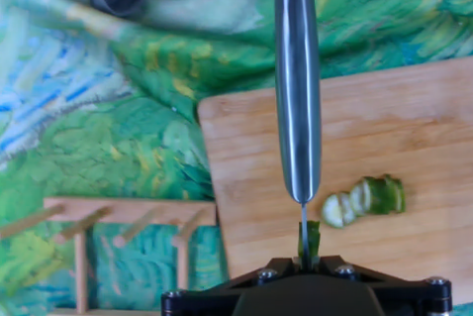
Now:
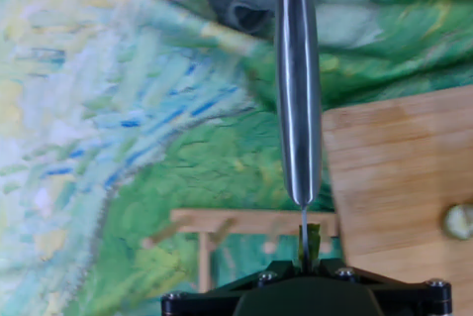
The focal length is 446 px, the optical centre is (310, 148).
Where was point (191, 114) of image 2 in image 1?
[66, 99]
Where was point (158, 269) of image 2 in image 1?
[35, 257]
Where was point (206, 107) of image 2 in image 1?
[81, 92]
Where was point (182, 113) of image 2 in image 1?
[56, 98]
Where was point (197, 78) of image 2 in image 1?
[70, 62]
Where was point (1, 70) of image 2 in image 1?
out of view
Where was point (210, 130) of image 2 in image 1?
[84, 116]
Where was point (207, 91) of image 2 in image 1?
[82, 75]
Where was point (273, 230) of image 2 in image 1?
[150, 218]
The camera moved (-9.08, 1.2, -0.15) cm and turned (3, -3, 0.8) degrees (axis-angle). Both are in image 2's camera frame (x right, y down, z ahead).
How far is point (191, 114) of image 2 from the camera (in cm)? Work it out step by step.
Match in image 1: (66, 99)
Lens distortion: small
Corrected for the turn = (66, 99) rotated by (-3, 3, -0.8) degrees = (96, 127)
Shift in x = 96 − 191 = -95 px
Pixels from centre = 96 − 310 = -214 px
Depth = (focal length × move right − pixels from centre × move ahead) ÷ shift = (446 × (-9.08) − (-214) × (-0.15)) ÷ (-95) = (-4049.68 − 32.1) ÷ (-95) = -4081.78 ÷ (-95) = 43.0 cm
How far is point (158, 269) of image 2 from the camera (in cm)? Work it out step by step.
Match in image 1: (35, 257)
Lens distortion: small
Corrected for the turn = (35, 257) rotated by (-3, 3, -0.8) degrees = (64, 282)
Shift in x = 64 − 158 = -94 px
Pixels from centre = 64 − 310 = -246 px
Depth = (focal length × move right − pixels from centre × move ahead) ÷ shift = (446 × (-9.08) − (-246) × (-0.15)) ÷ (-94) = (-4049.68 − 36.9) ÷ (-94) = -4086.58 ÷ (-94) = 43.5 cm
